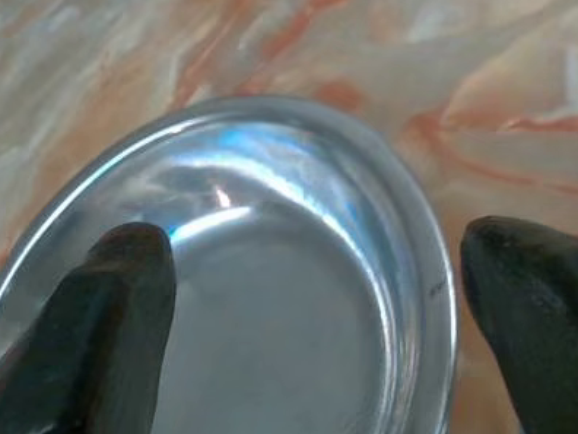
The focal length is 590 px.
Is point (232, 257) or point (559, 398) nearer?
point (559, 398)

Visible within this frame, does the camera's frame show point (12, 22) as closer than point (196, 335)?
No

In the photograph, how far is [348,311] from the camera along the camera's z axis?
19.5 centimetres

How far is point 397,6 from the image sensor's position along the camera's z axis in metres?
0.265

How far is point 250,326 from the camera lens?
212 mm

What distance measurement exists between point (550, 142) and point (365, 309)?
83mm

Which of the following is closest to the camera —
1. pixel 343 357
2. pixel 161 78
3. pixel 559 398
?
pixel 559 398

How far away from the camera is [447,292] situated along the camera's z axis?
0.462 feet

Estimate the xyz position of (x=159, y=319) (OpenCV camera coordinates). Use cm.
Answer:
(-2.1, 1.6, 9.3)

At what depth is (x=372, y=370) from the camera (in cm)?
18.2

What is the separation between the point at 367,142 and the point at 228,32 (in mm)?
170

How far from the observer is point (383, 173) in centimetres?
17.0

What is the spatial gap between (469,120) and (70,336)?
0.597 feet

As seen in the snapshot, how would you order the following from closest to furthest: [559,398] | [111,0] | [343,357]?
[559,398] < [343,357] < [111,0]

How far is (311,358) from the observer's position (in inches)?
7.66

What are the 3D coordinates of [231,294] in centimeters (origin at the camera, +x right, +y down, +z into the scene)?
(-2.2, 2.9, 22.2)

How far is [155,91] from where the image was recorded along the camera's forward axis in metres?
0.322

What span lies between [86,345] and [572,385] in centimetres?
5.8

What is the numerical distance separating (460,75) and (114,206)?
0.146m

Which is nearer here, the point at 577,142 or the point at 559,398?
the point at 559,398

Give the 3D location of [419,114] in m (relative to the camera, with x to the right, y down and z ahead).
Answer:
(0.050, -0.040, 0.227)

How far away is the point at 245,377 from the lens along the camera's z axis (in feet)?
0.664

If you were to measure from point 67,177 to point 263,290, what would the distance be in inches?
6.36
